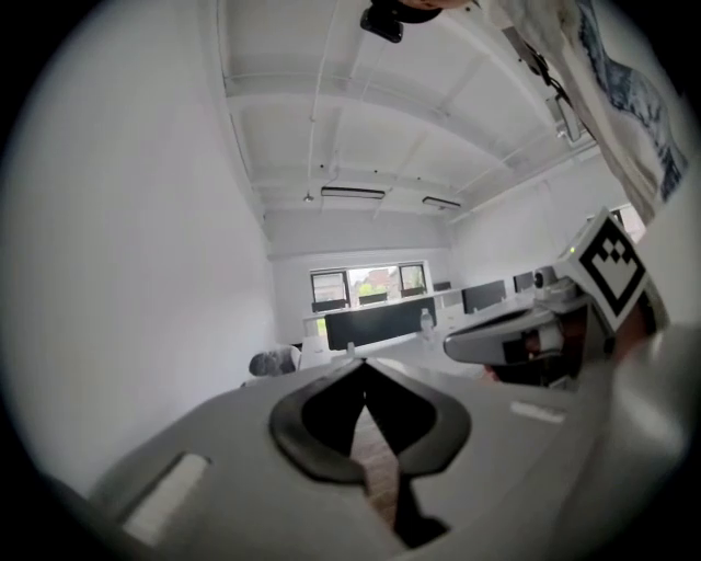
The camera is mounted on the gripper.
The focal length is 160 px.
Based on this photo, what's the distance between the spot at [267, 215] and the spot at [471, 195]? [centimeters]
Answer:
477.3
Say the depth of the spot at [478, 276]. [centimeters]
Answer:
364.8
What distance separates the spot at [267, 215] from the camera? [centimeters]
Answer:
307.5
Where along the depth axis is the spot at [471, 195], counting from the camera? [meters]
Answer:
3.378
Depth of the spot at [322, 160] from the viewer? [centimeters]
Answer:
229.7
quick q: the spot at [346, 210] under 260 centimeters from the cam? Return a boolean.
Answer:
false
